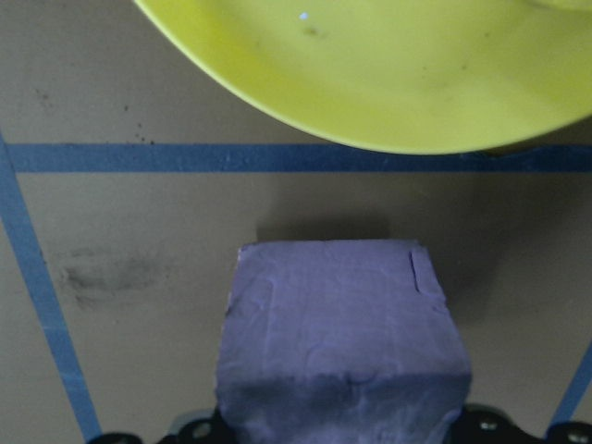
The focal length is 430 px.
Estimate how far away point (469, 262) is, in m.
0.170
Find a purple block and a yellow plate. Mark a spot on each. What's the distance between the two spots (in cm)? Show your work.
Purple block: pixel (342, 343), depth ≈ 11.7 cm
Yellow plate: pixel (388, 74), depth ≈ 12.7 cm
Difference across the image ≈ 7.8 cm
Depth difference = 12.7 − 11.7 = 1.0 cm
Distance = √(difference across the image² + depth difference²) = √(7.8² + 1.0²) = 7.9 cm
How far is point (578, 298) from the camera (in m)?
0.181
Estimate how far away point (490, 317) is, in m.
0.185
